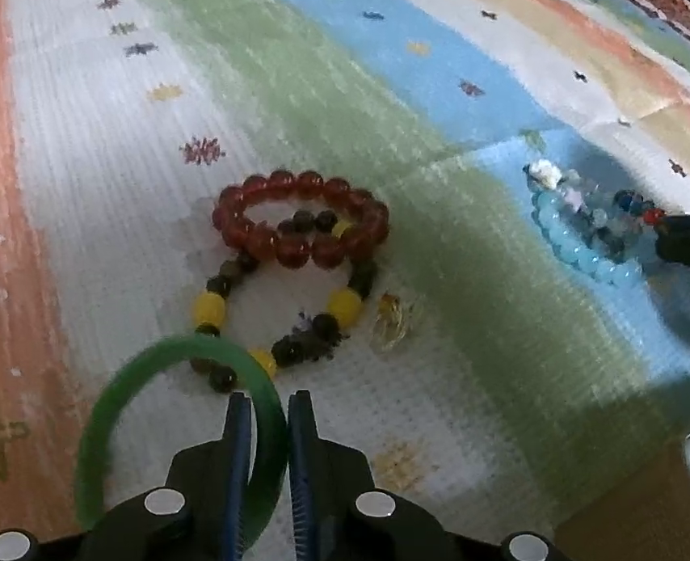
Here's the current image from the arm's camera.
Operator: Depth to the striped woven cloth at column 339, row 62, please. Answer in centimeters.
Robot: approx. 31.5 centimeters
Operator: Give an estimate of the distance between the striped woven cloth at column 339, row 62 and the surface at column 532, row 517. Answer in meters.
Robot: approx. 0.289 meters
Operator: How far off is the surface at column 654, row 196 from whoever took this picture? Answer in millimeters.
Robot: approx. 295 millimeters
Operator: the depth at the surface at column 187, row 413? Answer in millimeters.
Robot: approx. 157 millimeters
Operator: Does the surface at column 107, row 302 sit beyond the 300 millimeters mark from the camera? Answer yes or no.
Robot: no
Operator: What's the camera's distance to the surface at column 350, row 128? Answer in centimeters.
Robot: approx. 26.9 centimeters
